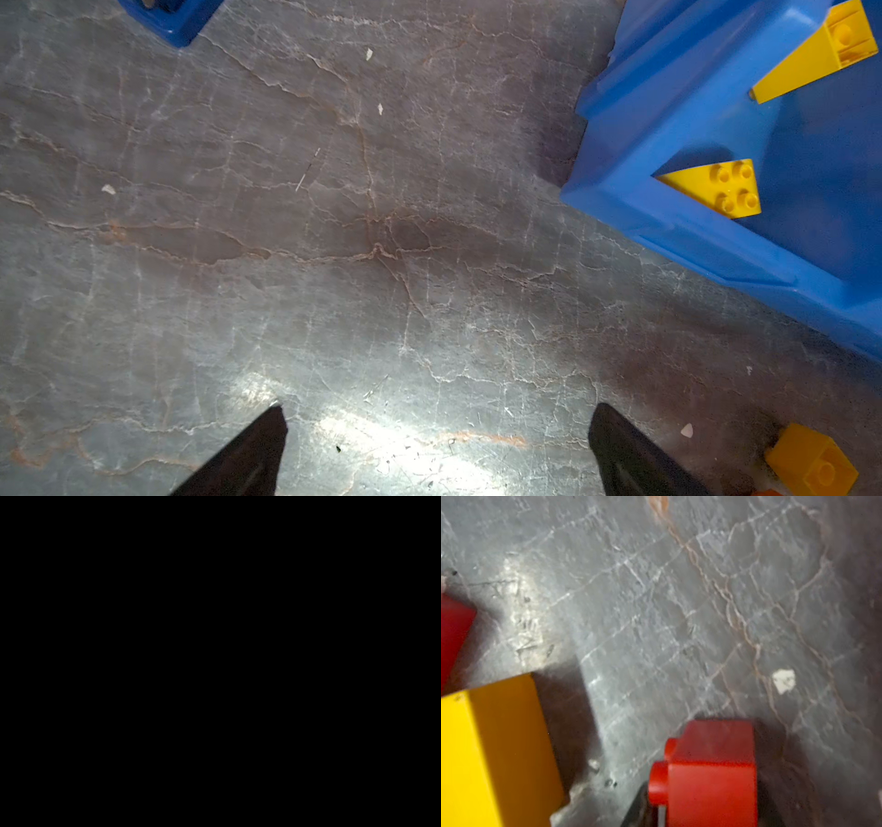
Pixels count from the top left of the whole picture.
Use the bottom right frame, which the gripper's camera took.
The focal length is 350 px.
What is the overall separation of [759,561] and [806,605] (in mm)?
20

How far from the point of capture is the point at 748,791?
0.259ft

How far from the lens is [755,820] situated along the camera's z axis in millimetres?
79

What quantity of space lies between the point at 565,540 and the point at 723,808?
8.6cm

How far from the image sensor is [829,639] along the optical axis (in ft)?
0.347

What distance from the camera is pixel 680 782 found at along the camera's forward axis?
0.268ft

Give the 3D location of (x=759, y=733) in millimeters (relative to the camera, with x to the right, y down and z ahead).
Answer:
(31, 20, 111)

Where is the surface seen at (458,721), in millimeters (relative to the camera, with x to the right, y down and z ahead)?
(-46, 12, 88)

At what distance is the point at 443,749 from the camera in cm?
8.9

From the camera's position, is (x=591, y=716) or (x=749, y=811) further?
(x=591, y=716)

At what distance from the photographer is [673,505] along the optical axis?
4.21 inches

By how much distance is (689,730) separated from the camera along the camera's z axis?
102mm

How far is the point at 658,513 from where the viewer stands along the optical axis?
10.8cm

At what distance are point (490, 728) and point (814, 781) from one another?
3.65 inches

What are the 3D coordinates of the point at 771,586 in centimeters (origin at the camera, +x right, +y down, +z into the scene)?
(3.5, -2.2, 10.6)

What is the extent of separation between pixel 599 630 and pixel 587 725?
0.092 feet

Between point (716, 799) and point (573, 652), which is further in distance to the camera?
point (573, 652)

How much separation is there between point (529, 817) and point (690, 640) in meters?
0.062

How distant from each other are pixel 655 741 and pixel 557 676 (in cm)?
3.7

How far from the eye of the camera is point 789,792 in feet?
0.367

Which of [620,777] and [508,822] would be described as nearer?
[508,822]
